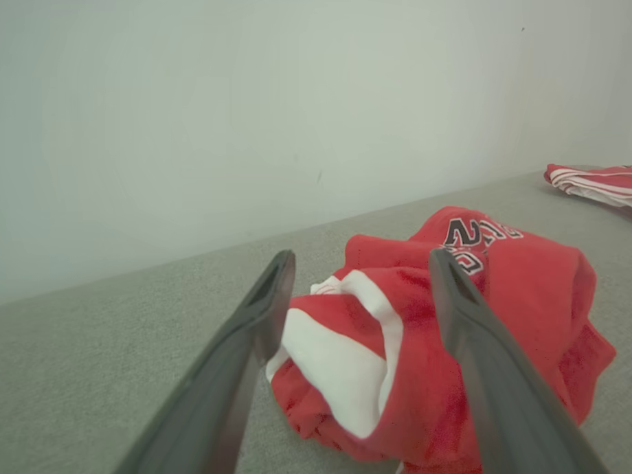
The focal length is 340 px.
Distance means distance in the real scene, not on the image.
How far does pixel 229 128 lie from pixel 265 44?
11.4 cm

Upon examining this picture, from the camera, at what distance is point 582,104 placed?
2.125ft

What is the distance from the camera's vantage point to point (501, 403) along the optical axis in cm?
6.4

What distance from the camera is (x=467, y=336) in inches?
3.14

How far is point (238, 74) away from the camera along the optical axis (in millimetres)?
440

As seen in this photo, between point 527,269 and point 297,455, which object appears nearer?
point 527,269

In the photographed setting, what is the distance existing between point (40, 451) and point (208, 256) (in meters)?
0.187

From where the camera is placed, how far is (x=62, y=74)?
38.6cm

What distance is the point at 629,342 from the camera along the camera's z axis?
0.200 meters

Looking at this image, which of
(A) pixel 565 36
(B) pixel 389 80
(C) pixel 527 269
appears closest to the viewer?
(C) pixel 527 269

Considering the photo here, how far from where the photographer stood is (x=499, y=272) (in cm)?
13.1

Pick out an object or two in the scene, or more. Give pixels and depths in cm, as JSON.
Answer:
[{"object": "garment", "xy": [502, 298], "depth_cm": 12.3}]

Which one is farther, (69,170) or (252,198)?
(252,198)

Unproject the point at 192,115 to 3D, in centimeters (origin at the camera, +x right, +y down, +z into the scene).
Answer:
(-15.4, -15.1, 44.3)

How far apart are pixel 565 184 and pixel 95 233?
23.98 inches

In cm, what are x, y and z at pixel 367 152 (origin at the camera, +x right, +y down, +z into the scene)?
(8.4, -13.8, 54.4)

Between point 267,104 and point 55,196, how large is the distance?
0.923 ft

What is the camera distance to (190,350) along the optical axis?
225 mm
